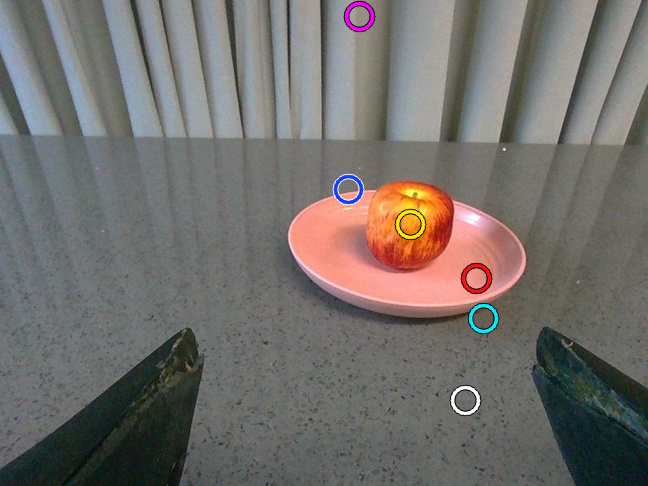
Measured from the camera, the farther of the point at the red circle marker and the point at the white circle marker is the point at the red circle marker.
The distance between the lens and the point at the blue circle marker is fifty-one centimetres.
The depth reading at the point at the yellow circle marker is thirty centimetres.
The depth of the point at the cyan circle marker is twenty-nine centimetres.
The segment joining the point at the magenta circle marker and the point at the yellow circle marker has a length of forty-seven centimetres.
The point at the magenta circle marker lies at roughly sixty-two centimetres from the camera.
